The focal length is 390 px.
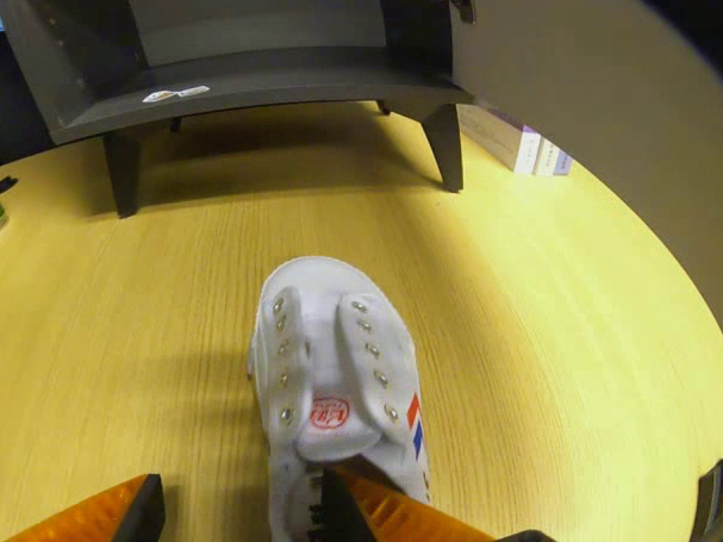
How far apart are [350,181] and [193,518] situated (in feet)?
1.101

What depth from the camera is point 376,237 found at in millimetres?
307

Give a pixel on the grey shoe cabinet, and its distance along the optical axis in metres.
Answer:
(232, 89), 0.261 metres

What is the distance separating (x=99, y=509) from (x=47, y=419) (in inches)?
5.32

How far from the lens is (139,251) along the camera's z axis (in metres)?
0.284

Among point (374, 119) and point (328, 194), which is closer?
point (328, 194)

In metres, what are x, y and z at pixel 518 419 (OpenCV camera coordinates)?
(0.097, 0.090, 0.198)

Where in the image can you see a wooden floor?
(64, 350)

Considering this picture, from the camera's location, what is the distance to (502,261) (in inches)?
11.73

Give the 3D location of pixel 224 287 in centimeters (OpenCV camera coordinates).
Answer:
(-9.3, 1.2, 25.6)

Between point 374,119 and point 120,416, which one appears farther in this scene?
point 374,119

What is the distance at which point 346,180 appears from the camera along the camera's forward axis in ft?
1.218

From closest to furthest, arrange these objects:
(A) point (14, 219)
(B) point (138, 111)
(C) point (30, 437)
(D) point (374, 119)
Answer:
(C) point (30, 437) < (B) point (138, 111) < (A) point (14, 219) < (D) point (374, 119)

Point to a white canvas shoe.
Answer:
(332, 388)

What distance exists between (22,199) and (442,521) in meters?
0.584

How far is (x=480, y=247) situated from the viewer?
30.8 cm

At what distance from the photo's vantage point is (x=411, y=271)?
0.280 meters

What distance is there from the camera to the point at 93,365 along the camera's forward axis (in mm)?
198

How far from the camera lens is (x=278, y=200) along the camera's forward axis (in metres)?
0.340

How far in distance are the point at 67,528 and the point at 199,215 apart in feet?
0.993
